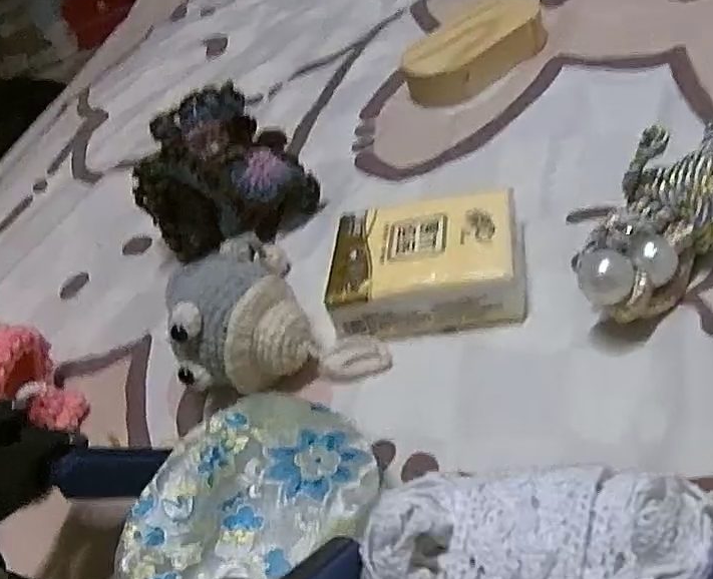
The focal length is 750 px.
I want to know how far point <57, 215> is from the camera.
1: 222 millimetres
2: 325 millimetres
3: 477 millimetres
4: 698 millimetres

3

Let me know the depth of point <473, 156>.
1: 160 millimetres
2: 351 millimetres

2

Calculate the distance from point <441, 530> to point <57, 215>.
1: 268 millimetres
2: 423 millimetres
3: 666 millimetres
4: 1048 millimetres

2

